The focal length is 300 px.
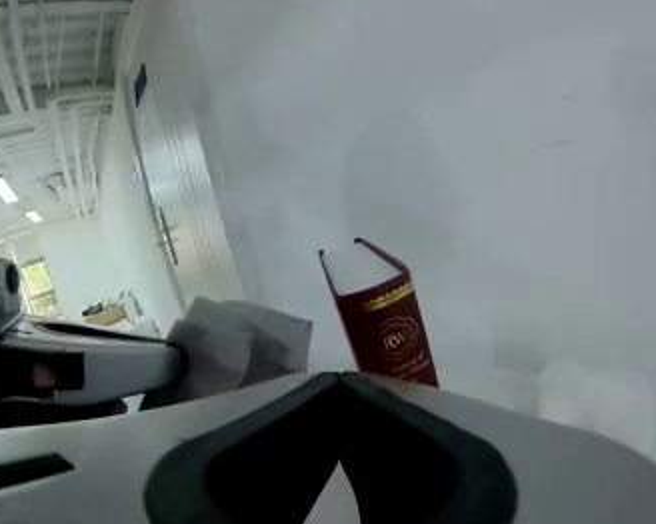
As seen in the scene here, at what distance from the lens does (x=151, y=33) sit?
1021mm

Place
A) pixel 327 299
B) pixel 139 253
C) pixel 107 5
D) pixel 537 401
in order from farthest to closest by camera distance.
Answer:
pixel 139 253
pixel 107 5
pixel 327 299
pixel 537 401

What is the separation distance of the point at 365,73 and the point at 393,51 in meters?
0.06

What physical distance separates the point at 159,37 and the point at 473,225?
4.600ft

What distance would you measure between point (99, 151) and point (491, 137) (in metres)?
4.11

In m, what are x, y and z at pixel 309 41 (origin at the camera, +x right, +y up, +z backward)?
(-0.037, 0.403, -0.464)

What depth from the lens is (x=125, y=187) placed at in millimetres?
2206

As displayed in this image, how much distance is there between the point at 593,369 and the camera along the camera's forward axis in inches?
12.39

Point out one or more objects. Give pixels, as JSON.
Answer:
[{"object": "small white cloth", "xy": [227, 341]}]

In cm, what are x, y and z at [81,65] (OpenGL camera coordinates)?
(-191.5, 143.9, -161.8)

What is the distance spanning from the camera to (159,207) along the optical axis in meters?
1.55

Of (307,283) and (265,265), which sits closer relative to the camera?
(307,283)

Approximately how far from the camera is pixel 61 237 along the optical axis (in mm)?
4507

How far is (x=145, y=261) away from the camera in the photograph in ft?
7.49

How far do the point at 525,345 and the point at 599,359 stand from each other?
10.2 cm

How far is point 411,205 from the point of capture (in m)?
0.45

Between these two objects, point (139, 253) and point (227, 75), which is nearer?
point (227, 75)

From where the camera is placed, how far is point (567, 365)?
0.34 meters
